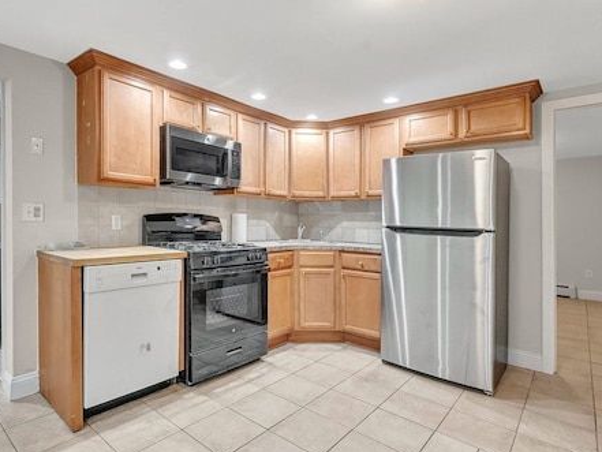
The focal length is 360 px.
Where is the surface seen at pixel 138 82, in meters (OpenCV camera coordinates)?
(-1.20, -1.04, 2.49)

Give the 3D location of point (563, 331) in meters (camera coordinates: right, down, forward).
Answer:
(2.83, 1.16, 4.43)

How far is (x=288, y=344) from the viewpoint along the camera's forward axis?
348cm

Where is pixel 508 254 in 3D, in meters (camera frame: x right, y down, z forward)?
(1.68, 0.24, 3.27)

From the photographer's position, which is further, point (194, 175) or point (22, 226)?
point (194, 175)

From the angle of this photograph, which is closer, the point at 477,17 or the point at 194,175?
the point at 477,17

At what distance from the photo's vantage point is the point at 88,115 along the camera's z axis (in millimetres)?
2338

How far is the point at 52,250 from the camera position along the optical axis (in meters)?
2.23

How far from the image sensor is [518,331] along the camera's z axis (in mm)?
3295

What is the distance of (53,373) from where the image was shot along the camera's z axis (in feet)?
6.70

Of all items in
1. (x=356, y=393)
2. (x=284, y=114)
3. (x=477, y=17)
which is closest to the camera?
(x=477, y=17)

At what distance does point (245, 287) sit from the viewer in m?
2.88

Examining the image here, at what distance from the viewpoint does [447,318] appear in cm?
281

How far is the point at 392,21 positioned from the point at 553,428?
2.48 m

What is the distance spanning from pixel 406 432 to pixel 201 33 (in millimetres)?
2562

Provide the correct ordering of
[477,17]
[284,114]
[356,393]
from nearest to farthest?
[477,17] < [356,393] < [284,114]

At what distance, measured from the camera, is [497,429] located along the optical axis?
2249mm

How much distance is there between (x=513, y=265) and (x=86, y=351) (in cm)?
330

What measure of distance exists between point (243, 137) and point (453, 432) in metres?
2.77

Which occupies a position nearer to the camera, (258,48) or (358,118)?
(258,48)

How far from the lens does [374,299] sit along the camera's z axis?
11.0 ft

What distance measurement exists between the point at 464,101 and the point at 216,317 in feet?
8.96

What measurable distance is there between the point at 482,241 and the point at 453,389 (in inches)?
42.4
